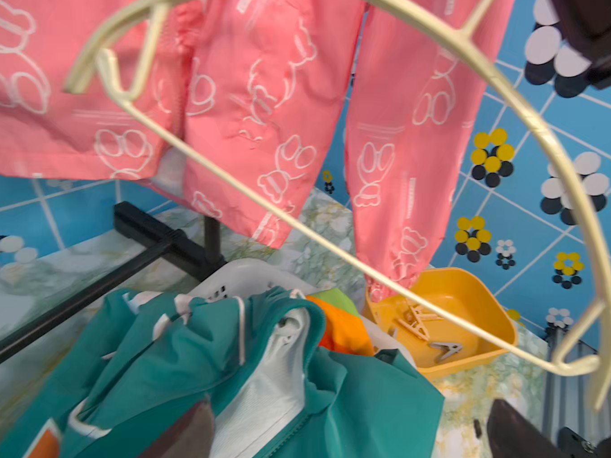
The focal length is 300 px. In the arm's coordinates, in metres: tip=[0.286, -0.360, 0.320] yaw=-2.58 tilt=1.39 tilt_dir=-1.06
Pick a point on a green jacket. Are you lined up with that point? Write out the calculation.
Green jacket: at (178, 356)
Spot straight below the gripper: below the picture
Error right in the picture ≈ -0.094 m
Error up in the picture ≈ 0.090 m
Picture right, in the arm's axes = (cos(yaw), sin(yaw)) = (cos(-2.58), sin(-2.58)) = (-0.846, -0.533)
Picture up, in the arm's axes = (-sin(yaw), cos(yaw)) = (0.533, -0.846)
Move = error right · picture right + error up · picture up = -0.094 · (-0.846, -0.533) + 0.090 · (0.533, -0.846) = (0.127, -0.026) m
Target = tip + move = (0.286, -0.360) + (0.127, -0.026) = (0.413, -0.386) m
Length of the move = √(0.127² + (-0.026)²) = 0.130 m
Lined up (within 0.02 m)? 0.130 ≥ 0.02, so no
